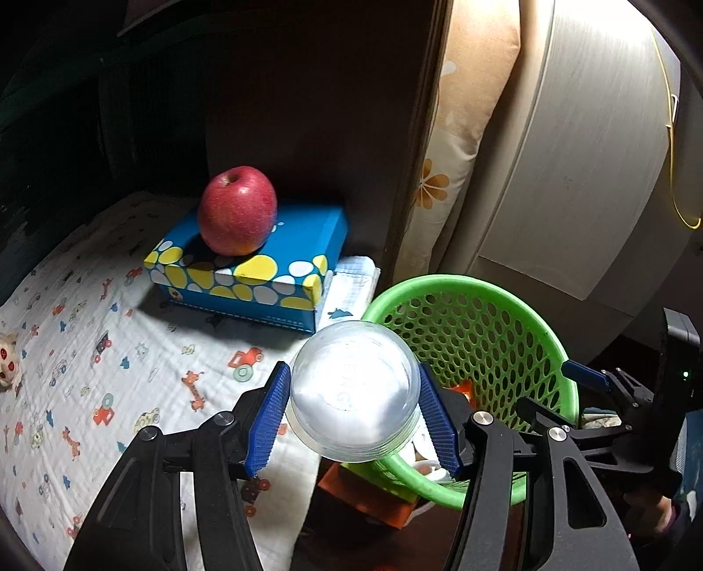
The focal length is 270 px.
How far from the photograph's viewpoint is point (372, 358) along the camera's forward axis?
0.128 m

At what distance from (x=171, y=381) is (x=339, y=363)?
0.783 ft

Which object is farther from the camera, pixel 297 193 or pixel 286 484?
pixel 297 193

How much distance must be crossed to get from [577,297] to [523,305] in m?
0.447

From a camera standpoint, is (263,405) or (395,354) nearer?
(263,405)

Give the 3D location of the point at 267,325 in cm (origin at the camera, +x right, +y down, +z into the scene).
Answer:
(-9.7, 3.1, 30.4)

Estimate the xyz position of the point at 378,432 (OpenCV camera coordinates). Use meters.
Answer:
(0.012, 0.059, 0.109)

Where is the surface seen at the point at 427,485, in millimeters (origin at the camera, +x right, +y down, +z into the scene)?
(56, 136, 157)

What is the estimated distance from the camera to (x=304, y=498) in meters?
0.184

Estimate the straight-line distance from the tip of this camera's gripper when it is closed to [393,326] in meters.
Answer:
0.195

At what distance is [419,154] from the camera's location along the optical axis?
287mm

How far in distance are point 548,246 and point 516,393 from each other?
0.375 metres

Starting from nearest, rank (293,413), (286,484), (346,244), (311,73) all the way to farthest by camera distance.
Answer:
(293,413) → (286,484) → (311,73) → (346,244)

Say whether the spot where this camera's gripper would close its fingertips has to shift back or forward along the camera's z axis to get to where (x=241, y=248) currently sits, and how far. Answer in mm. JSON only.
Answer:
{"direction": "forward", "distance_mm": 110}

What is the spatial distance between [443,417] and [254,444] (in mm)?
60

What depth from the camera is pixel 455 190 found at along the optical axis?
0.575 metres

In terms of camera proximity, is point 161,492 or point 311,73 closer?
point 161,492

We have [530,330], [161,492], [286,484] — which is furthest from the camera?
[530,330]

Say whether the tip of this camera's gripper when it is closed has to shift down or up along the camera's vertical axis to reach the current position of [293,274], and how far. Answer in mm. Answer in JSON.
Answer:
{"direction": "up", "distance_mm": 57}

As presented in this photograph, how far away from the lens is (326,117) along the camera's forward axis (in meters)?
0.263

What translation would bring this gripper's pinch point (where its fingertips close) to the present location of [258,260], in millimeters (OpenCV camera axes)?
(-91, -73, 125)

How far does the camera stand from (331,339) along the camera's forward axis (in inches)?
5.13

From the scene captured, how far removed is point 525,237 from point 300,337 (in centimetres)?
51.9

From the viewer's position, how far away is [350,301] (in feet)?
1.084

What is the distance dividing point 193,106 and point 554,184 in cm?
75.9

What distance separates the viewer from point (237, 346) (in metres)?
0.283

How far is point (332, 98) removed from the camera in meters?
0.244
